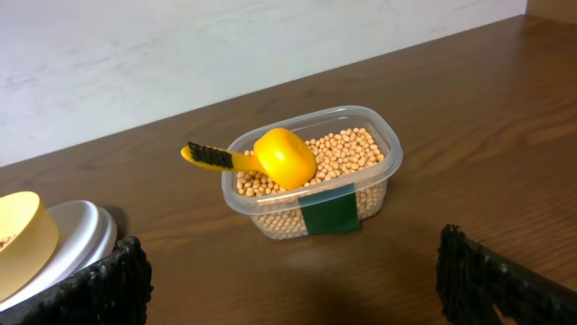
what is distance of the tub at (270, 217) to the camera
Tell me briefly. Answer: That's 24.9 centimetres.
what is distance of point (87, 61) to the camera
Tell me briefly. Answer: That's 51.6 centimetres.
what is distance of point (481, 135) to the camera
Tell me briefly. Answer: That's 33.5 centimetres.
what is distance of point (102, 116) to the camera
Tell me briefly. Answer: That's 57.4 centimetres.
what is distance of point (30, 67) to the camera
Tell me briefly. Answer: That's 50.7 centimetres.
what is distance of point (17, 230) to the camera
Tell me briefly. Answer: That's 31.8 centimetres.
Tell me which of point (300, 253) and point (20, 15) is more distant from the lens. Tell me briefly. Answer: Point (20, 15) is further away.
